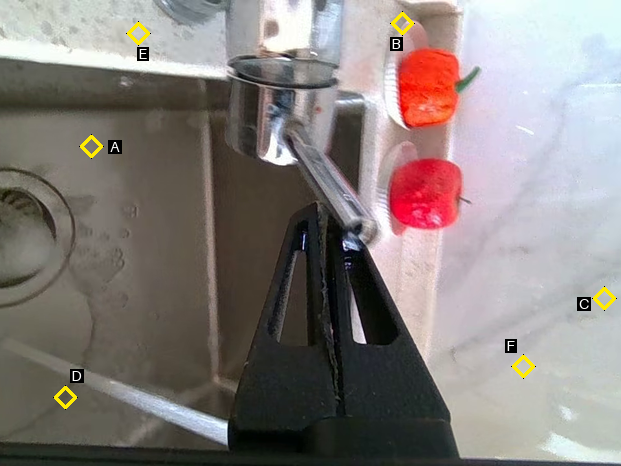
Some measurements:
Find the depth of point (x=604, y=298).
465 mm

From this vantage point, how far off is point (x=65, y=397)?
370 mm

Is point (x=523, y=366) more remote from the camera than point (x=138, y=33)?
Yes

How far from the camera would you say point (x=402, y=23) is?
434 mm

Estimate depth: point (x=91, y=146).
369 mm

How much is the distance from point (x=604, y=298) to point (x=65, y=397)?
553 mm

